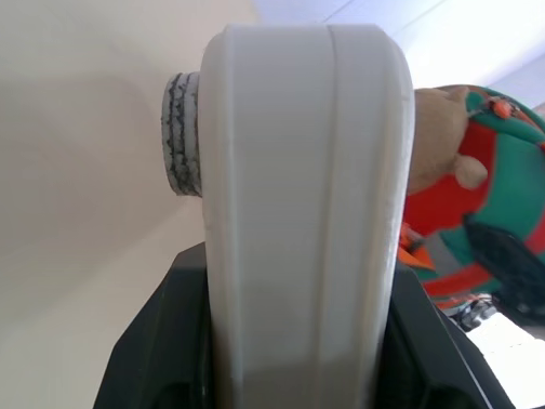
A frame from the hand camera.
[request] Tell me the distance from the viewpoint to the point at [234, 28].
[reply] 6.2 centimetres
[request] Can you tell how far the point at [171, 301] is from the camera?
[reply] 6.5 centimetres
[request] Distance from the point at [317, 393] to the point at [234, 28]?
[reply] 5.5 centimetres
[request] Has the point at [317, 393] got more than 20 centimetres of space between it and the camera?
[reply] No
[request] Estimate the distance between the camera and the point at [115, 354].
[reply] 5.7 centimetres
[request] The point at [115, 354] is how far from the point at [239, 348]?
[reply] 1.7 centimetres
[request] Tell me the distance from the viewpoint to the point at [321, 245].
[reply] 5.8 centimetres
